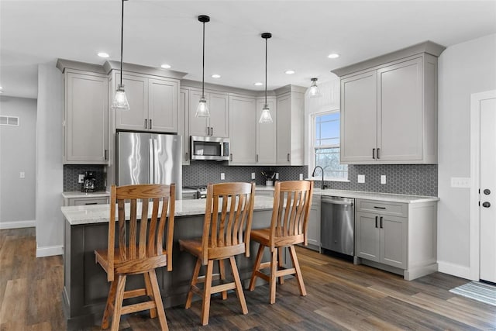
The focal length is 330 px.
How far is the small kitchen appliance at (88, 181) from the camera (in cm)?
469.3
